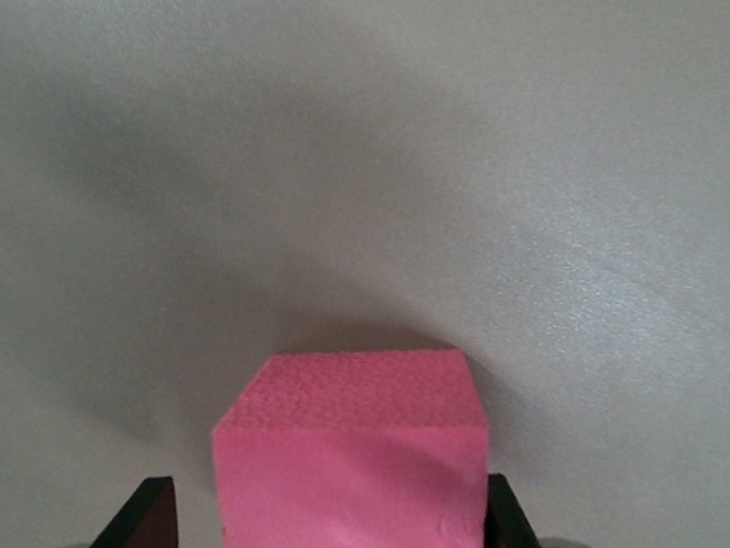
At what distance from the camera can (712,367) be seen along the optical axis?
0.175m

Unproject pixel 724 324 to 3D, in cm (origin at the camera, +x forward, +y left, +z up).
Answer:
(17.3, -10.7, -1.5)

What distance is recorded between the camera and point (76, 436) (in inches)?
7.44

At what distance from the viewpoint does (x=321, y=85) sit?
16.9 cm

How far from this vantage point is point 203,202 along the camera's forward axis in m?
0.175

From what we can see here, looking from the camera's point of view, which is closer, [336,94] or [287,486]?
[287,486]

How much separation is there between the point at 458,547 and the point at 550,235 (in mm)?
92

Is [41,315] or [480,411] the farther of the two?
[41,315]

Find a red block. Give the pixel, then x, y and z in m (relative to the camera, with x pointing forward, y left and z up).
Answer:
[353,497], at (0.119, 0.002, -0.046)

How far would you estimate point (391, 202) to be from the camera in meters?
0.173

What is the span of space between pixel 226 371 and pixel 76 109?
9.0 centimetres

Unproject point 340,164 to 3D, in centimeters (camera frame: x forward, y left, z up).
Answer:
(17.2, 0.7, 3.2)

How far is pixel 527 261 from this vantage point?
0.173 meters

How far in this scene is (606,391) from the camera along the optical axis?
0.178m

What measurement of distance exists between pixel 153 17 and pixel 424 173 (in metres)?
0.090

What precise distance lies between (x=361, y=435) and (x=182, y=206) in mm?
95

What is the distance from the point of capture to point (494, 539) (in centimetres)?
12.5
